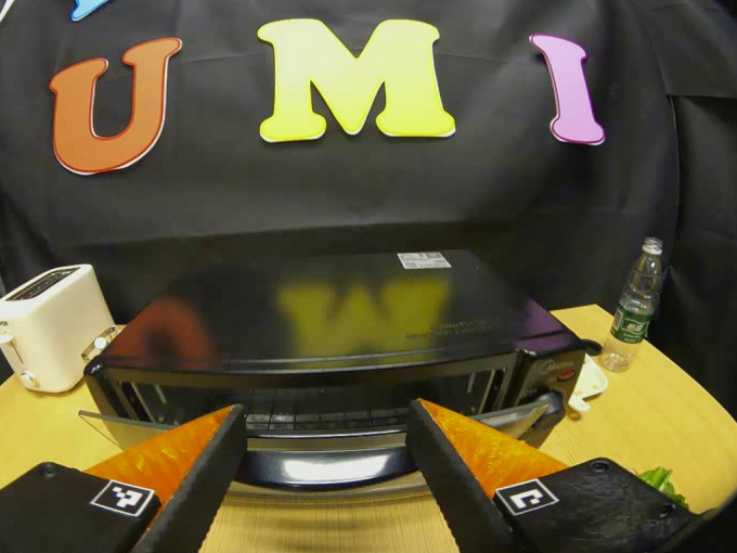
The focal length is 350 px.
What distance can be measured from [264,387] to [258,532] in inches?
7.48

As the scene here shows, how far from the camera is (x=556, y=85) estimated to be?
0.505m

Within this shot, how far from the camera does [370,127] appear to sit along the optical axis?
499mm

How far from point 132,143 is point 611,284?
1.037 metres

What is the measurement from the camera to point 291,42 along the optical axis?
0.431 metres

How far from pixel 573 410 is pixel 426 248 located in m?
0.366

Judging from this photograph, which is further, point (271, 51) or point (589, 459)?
point (271, 51)

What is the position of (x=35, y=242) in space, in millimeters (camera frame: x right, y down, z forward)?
(-669, -79, 451)

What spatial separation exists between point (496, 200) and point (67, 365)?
0.740 metres

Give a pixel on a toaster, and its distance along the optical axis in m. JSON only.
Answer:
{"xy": [48, 325], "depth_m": 0.299}

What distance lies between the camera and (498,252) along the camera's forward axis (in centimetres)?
59.8

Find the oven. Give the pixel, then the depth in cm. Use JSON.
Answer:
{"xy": [335, 331], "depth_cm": 20.4}

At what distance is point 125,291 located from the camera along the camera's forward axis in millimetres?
516

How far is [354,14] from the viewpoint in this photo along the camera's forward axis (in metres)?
0.431

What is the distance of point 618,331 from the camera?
376mm

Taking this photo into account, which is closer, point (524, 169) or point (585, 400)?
point (585, 400)

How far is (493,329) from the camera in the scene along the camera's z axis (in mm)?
201

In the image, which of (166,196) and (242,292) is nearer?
(242,292)

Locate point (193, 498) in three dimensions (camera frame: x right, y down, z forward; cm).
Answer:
(-4.8, 7.4, 7.1)
